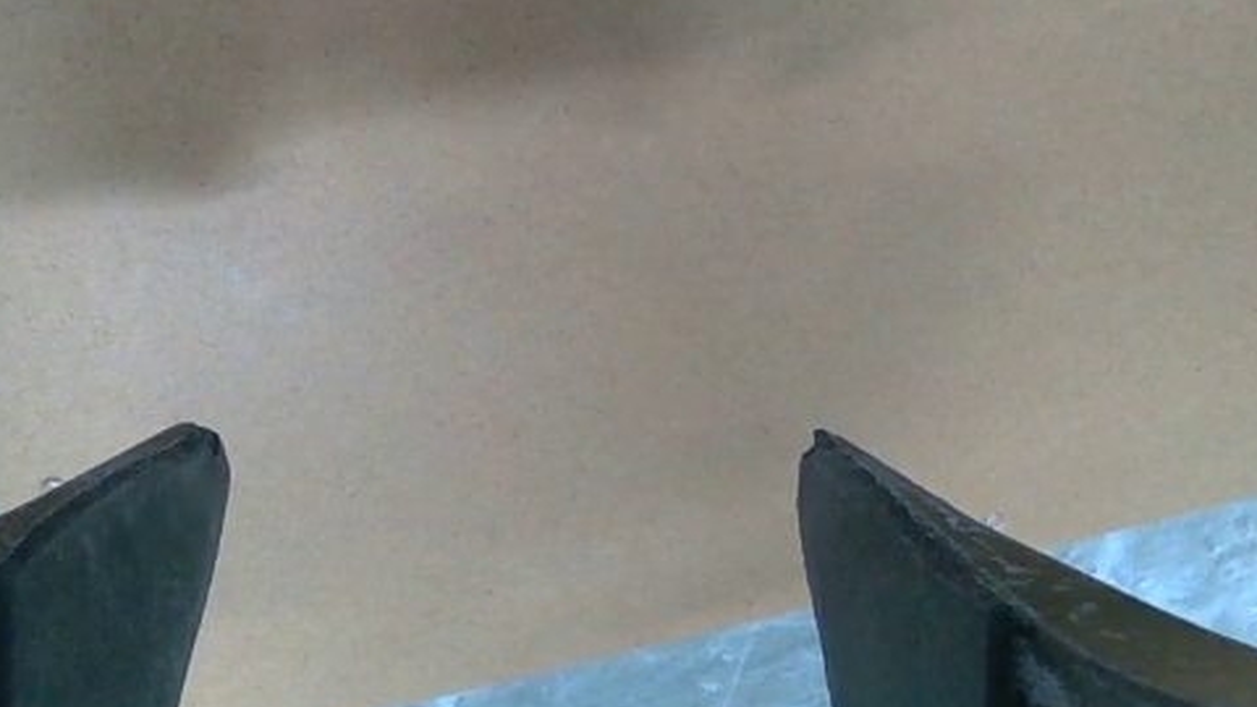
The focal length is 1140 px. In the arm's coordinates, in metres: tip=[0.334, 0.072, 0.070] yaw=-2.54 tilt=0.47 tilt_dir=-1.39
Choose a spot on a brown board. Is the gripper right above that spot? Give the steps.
Brown board: pixel (527, 87)
Spot straight below the gripper: (449, 264)
Offset right in the picture ~ 0.015 m
Offset up in the picture ~ 0.032 m
Picture right, in the arm's axes = (cos(yaw), sin(yaw)) = (cos(-2.54), sin(-2.54)) = (-0.824, -0.566)
Picture up, in the arm's axes = (-sin(yaw), cos(yaw)) = (0.566, -0.824)
Move = offset right * picture right + offset up * picture up = 0.015 * (-0.824, -0.566) + 0.032 * (0.566, -0.824) = (0.006, -0.035) m
Target = tip + move = (0.334, 0.072) + (0.006, -0.035) = (0.340, 0.037) m
Length of the move = sqrt(0.006**2 + (-0.035)**2) = 0.036 m
Lined up (within 0.02 m)? 0.036 >= 0.02, so no
